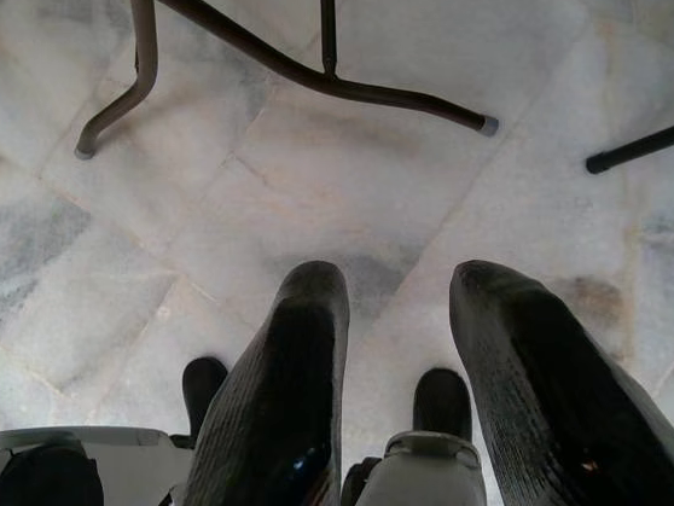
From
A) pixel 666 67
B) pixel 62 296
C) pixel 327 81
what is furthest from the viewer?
pixel 62 296

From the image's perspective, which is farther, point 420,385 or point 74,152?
point 74,152

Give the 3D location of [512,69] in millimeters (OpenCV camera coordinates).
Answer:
(246, -256, 676)

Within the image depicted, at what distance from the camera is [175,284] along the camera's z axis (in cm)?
71.5

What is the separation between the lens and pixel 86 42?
835 mm

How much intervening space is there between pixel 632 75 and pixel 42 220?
89.8cm

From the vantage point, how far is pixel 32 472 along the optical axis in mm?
327

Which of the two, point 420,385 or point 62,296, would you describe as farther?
point 62,296

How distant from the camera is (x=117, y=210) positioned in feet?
2.479

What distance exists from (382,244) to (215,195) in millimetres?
260

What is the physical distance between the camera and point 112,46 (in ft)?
2.685

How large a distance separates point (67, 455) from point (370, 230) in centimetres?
44.0

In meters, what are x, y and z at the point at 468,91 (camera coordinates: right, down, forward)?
(0.184, -0.227, 0.682)

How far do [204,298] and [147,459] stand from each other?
0.288 metres

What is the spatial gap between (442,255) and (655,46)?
1.320ft

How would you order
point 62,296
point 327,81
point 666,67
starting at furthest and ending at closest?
1. point 62,296
2. point 666,67
3. point 327,81

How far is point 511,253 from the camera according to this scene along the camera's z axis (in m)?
0.641

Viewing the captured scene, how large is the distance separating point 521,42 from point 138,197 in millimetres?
607

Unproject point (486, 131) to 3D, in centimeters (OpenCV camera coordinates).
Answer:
(20.3, -16.5, 66.0)

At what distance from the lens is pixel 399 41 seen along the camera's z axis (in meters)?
0.711

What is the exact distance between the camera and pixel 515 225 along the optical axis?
2.117 feet

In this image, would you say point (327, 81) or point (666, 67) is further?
point (666, 67)

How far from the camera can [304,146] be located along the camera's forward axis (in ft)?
2.338
